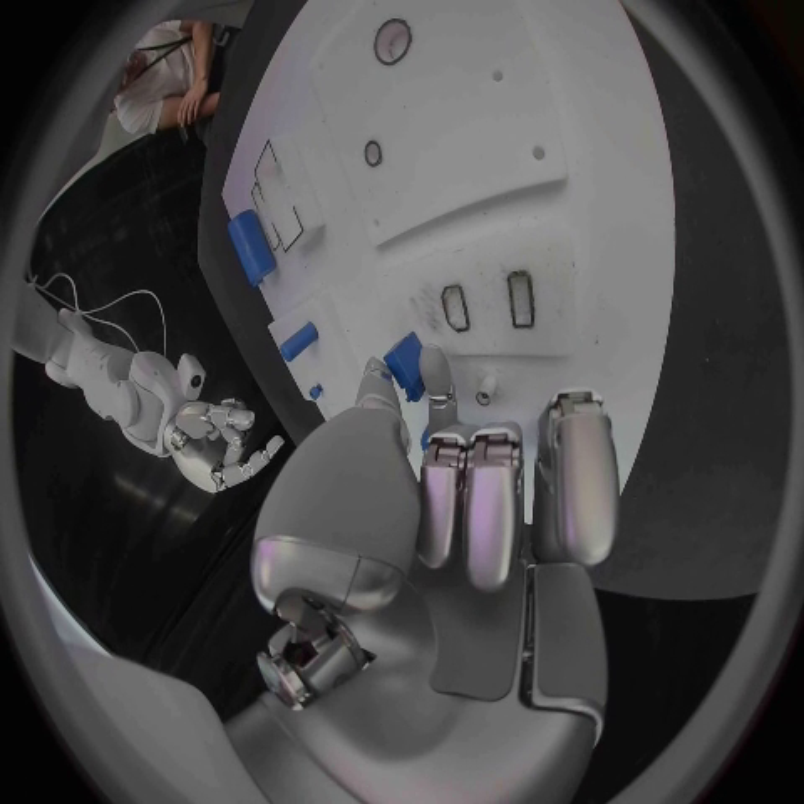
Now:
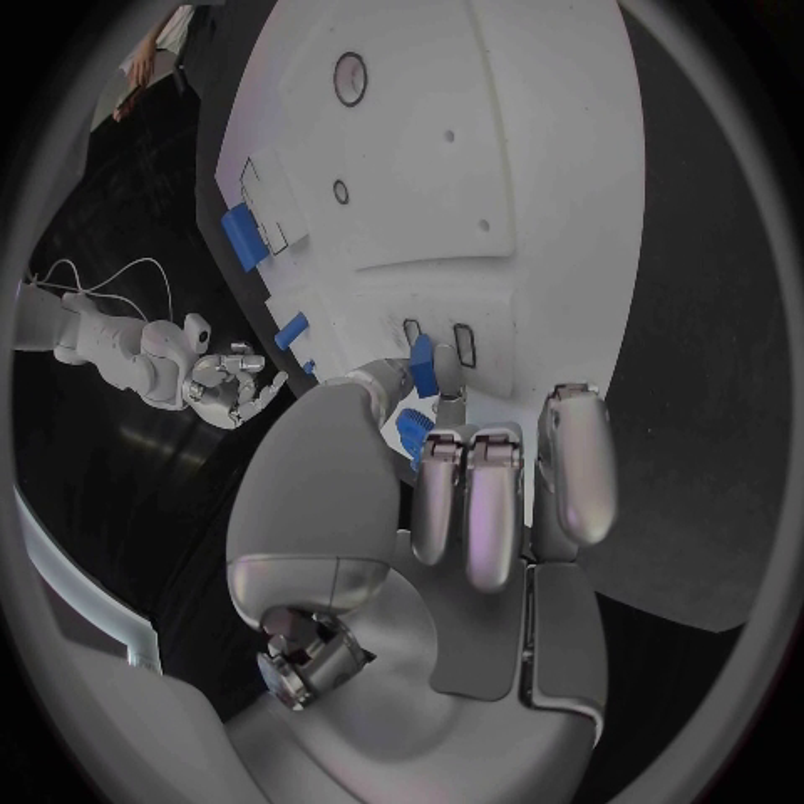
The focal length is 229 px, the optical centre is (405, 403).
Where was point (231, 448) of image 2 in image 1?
[226, 505]
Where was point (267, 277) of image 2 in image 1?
[271, 297]
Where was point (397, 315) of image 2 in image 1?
[434, 286]
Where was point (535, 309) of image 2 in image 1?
[592, 240]
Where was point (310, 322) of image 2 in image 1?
[320, 333]
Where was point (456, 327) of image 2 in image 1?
[510, 277]
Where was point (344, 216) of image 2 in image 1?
[374, 180]
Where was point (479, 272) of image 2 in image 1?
[531, 211]
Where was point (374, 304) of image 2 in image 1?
[405, 279]
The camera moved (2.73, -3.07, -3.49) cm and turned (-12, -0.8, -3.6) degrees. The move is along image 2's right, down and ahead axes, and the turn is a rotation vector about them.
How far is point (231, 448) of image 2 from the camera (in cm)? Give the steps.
Match in image 1: (226, 505)
Lens distortion: too large to triangulate
Depth: about 105.0 cm
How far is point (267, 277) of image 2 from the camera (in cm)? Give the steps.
Match in image 1: (271, 297)
Lens distortion: too large to triangulate
Depth: about 25.7 cm
